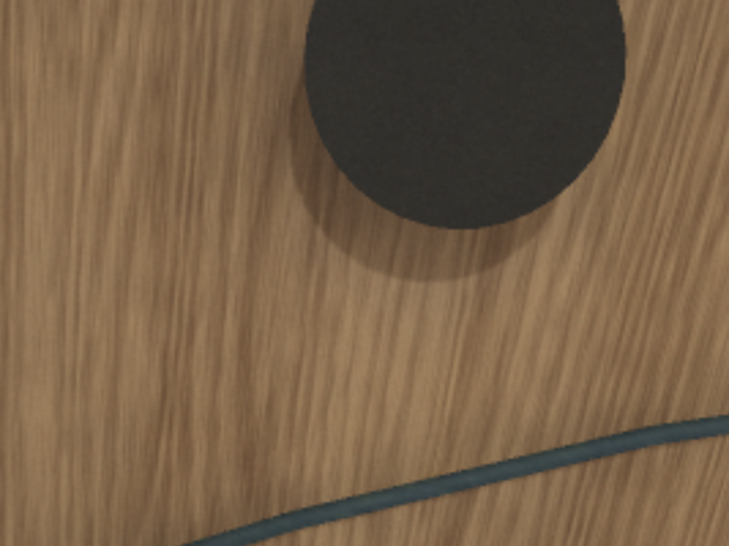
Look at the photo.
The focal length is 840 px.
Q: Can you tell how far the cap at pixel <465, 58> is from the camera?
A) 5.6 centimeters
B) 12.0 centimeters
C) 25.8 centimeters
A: B
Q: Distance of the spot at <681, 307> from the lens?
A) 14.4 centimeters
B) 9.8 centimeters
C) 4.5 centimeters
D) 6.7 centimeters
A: A
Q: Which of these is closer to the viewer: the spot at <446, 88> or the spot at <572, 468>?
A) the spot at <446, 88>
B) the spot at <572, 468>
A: A
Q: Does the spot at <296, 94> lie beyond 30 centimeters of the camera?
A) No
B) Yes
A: A
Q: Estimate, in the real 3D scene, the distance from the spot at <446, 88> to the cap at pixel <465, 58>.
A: 0.5 centimeters.
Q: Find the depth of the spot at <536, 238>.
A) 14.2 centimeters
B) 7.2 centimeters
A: A
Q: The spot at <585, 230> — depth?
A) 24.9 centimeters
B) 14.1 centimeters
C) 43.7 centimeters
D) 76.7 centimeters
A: B
